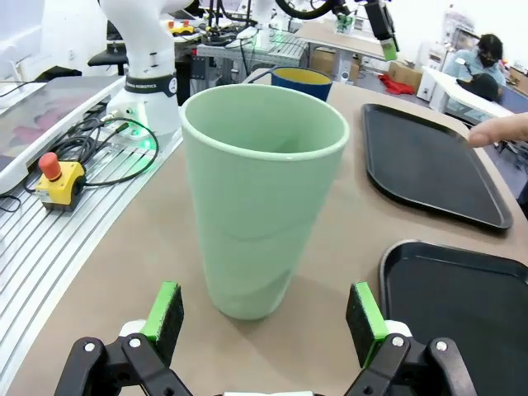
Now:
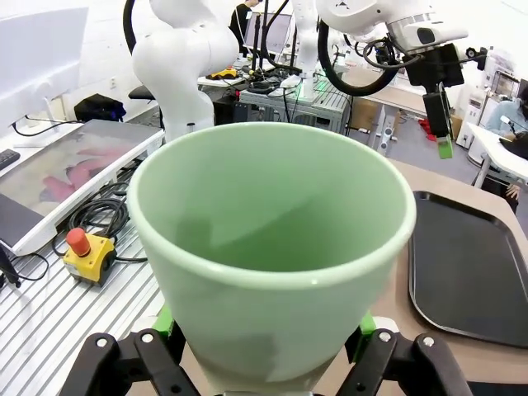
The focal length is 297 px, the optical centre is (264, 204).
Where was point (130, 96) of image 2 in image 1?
[89, 63]
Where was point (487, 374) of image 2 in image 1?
[459, 245]
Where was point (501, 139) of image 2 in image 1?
[458, 80]
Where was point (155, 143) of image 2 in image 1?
[118, 88]
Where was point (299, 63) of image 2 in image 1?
[255, 16]
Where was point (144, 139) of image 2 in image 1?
[108, 85]
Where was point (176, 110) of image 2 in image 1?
[139, 42]
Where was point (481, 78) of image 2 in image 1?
[441, 35]
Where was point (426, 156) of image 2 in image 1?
hidden
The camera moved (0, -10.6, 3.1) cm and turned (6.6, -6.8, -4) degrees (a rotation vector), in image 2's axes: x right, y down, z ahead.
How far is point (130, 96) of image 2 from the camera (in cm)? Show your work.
Same point in image 1: (89, 63)
Lens distortion: too large to triangulate
Depth ~ 223.1 cm
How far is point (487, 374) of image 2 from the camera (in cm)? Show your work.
Same point in image 1: (459, 245)
Lens distortion: too large to triangulate
Depth ~ 24.4 cm
